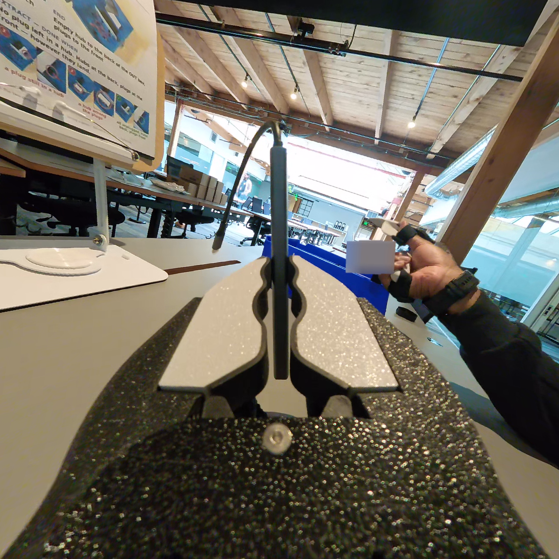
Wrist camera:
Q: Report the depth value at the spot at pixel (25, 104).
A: 253 mm
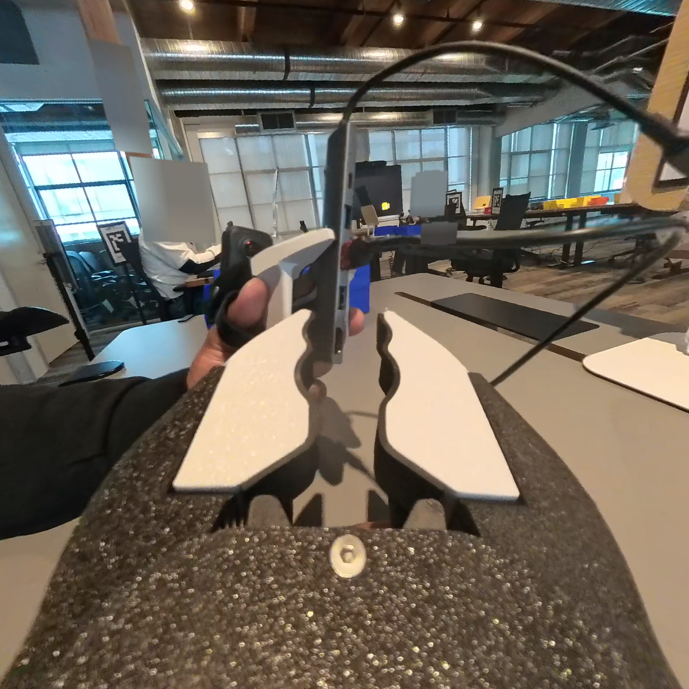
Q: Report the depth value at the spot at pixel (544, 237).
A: 118 mm
